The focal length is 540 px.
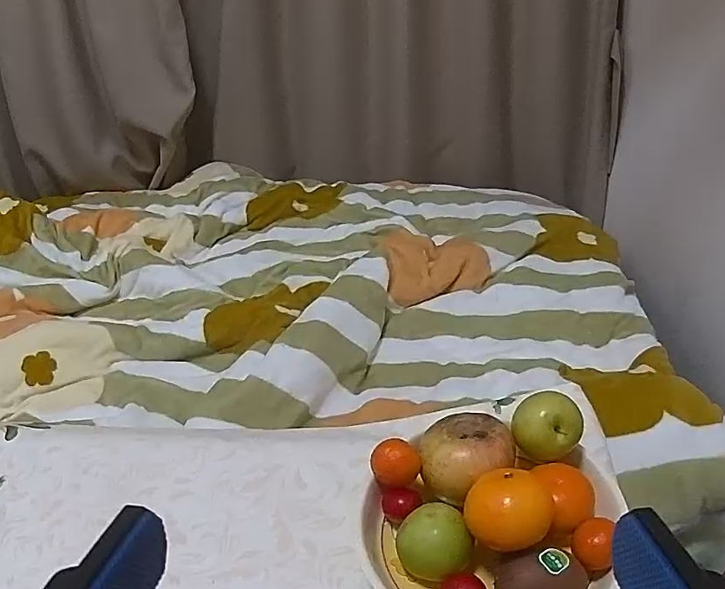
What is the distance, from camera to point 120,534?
9.2 centimetres

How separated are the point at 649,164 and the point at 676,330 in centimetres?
39.8

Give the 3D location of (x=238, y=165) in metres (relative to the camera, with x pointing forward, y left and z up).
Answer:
(1.473, 0.355, 0.375)

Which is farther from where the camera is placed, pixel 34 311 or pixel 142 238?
pixel 142 238

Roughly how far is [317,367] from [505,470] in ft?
1.414

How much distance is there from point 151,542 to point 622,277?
1032mm

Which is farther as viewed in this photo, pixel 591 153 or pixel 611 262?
pixel 591 153

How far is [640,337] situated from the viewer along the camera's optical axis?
31.74 inches

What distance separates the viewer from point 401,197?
129.6 cm

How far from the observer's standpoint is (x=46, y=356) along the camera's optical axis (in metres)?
0.786

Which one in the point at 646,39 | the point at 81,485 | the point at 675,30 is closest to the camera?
the point at 81,485

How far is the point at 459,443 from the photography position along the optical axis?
0.357m

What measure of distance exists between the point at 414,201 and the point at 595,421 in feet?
2.992

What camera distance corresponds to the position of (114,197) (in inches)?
52.21

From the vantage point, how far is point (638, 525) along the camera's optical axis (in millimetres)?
91

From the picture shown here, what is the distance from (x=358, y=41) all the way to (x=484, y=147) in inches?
18.12

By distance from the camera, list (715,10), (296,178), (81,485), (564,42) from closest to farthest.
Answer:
(81,485)
(715,10)
(564,42)
(296,178)

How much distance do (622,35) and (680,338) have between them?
0.793 meters

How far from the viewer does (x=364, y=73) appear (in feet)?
4.435

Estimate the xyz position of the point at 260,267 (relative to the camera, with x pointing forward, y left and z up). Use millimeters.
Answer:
(1020, 197, 54)

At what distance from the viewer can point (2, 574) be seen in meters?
0.319

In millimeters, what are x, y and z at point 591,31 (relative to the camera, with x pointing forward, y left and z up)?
(1194, -587, 714)

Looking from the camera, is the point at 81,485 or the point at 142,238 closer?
the point at 81,485
